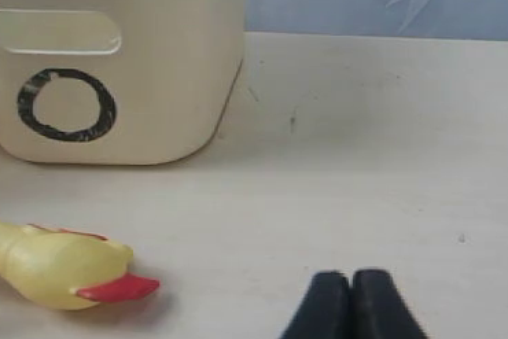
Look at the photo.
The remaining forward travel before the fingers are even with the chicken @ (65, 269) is 20.3 centimetres.
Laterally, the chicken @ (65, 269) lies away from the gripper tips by 14.3 centimetres left.
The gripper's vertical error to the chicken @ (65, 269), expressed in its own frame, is 11.3 centimetres down.
